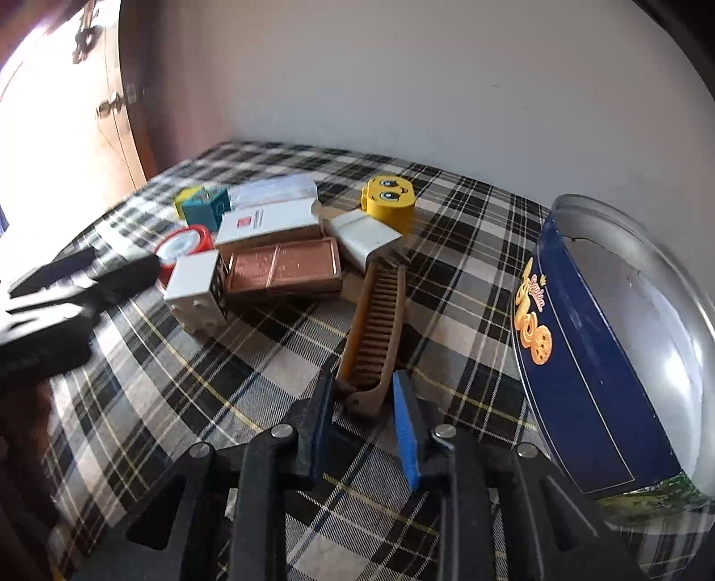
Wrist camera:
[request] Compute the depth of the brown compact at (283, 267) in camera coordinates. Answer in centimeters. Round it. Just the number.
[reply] 16
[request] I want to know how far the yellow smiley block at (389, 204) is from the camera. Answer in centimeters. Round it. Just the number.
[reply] 19
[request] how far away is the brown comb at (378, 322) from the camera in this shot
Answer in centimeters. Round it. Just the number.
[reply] 14
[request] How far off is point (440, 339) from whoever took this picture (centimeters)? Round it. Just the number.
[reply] 15
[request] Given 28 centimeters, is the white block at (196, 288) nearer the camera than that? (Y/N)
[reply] Y
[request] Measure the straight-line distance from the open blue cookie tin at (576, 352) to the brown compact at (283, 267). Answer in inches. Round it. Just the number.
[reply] 6
